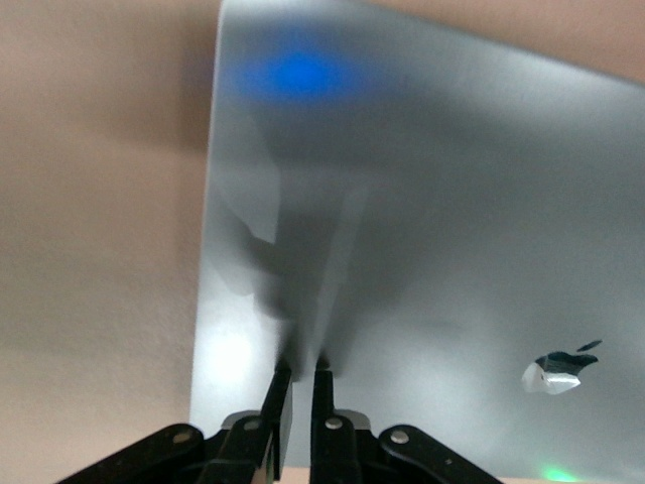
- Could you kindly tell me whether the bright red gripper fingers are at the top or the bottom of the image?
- The gripper fingers are at the bottom, but they are black rather than red.
- I need to know which is nearer the camera, the surface at (139, 399) or the surface at (574, 81). Tell me briefly.
- That's the surface at (574, 81).
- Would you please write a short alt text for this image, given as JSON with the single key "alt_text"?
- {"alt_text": "Black robot gripper fingers in front of a reflective silver Apple laptop lid on a tan background"}
- What's the distance to the surface at (286, 110) from the camera position, in meters? No need to be exact. Tell me briefly.
- 0.10 m, roughly.
- Report the depth value at the lid located at (423, 223). [meters] No need to be exact. Tell me briefly.
- Its depth is about 0.13 m.
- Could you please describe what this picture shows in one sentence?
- A black two-fingered gripper points at a shiny silver surface with an Apple logo, which looks like a laptop lid, against a plain tan background, with blue and green glows reflected in the metal.
